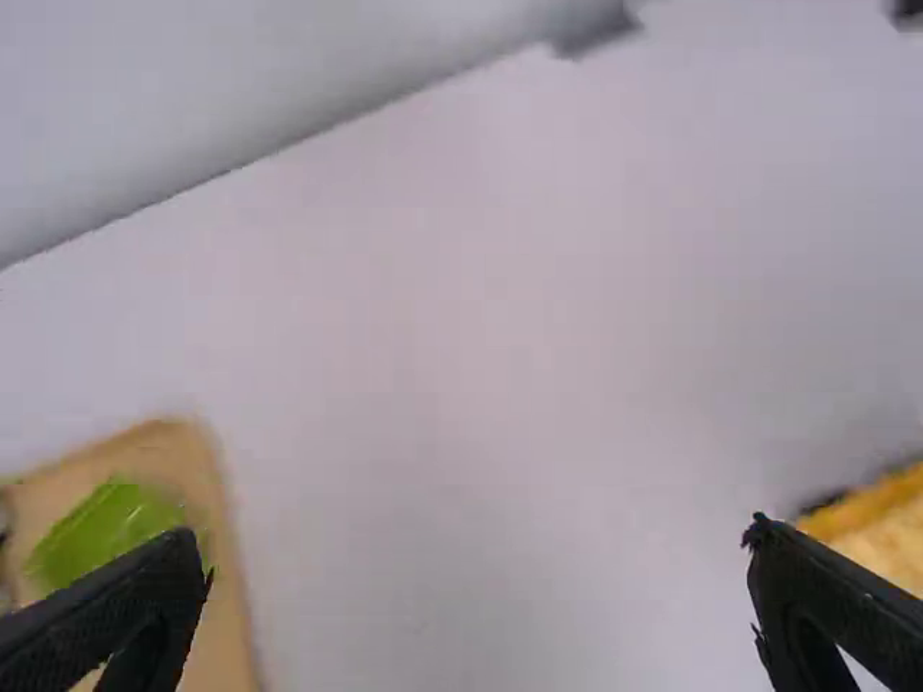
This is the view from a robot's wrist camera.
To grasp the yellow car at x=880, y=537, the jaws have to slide right.
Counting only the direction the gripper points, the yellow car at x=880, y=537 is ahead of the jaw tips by 116 millimetres.
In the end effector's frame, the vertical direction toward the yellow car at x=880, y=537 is down.
